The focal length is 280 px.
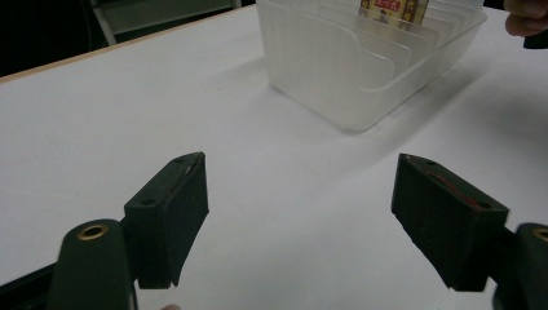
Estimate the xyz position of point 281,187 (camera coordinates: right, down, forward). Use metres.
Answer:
(0.006, 0.026, 0.213)

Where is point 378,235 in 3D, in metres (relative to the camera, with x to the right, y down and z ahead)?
(0.070, 0.054, 0.184)

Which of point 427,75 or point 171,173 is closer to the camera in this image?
point 171,173

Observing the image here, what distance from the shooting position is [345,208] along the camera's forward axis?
0.654 feet

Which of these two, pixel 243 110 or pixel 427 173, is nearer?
pixel 427 173

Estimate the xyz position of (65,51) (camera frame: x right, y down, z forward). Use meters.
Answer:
(-1.052, -0.525, 1.406)

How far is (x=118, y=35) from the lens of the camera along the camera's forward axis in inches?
59.99

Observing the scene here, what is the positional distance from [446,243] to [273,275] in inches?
4.51

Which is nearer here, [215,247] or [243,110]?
[215,247]

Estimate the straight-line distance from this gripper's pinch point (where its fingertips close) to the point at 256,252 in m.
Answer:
0.089

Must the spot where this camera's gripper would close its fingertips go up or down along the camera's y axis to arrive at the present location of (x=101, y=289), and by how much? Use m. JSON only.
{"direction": "down", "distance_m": 0.017}

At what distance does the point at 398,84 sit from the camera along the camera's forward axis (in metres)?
0.231

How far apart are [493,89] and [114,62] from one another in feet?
1.467

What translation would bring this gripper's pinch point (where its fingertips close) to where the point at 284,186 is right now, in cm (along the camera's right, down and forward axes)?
(-0.1, 1.8, 10.2)

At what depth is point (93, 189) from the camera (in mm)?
217

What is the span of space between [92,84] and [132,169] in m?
0.162

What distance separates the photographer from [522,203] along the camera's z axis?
199mm

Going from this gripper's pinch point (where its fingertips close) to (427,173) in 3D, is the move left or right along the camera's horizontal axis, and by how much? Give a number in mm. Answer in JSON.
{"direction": "right", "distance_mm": 36}

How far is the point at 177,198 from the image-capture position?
76 mm

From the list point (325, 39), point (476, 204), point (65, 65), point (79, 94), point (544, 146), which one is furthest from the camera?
point (65, 65)

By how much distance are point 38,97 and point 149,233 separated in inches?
13.41

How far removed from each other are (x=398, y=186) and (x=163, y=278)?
0.080 meters

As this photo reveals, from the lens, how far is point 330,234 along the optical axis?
0.186m

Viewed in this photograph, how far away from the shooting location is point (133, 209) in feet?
0.222

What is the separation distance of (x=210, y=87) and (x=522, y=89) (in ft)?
1.112

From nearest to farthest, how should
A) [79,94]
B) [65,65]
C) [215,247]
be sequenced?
[215,247], [79,94], [65,65]

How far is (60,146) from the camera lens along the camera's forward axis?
25.2 centimetres
